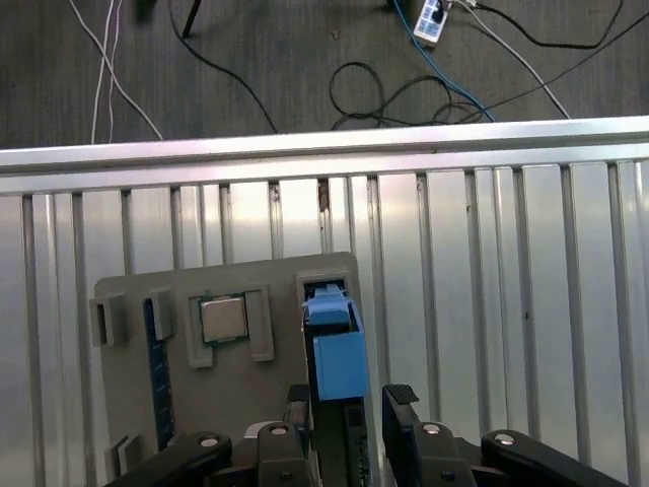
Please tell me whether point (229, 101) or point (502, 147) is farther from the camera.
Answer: point (229, 101)
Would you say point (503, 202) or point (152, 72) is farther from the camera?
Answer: point (152, 72)
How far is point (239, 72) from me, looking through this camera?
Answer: approximately 118.1 cm
